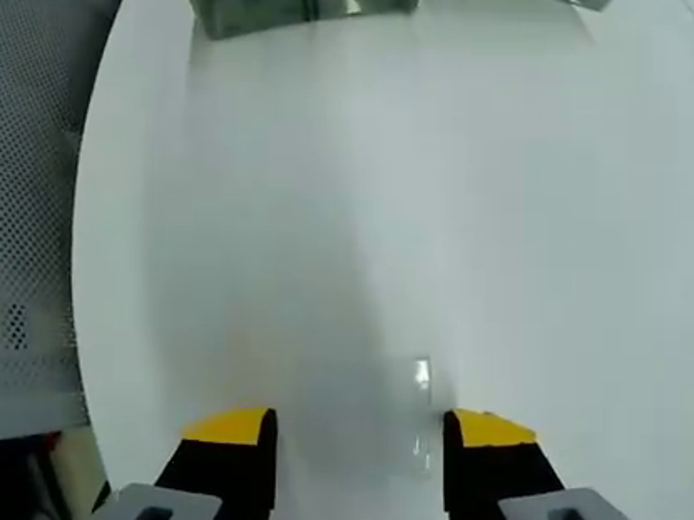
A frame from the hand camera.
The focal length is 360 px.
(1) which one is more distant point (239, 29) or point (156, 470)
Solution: Point (239, 29).
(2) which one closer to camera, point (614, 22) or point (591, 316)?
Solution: Point (591, 316).
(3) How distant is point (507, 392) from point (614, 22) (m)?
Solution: 0.257 meters.
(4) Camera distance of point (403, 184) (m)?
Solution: 0.133 meters.
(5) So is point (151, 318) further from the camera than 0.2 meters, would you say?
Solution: No.
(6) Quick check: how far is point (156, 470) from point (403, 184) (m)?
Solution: 0.158 meters.
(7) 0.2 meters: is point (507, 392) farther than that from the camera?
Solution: No.
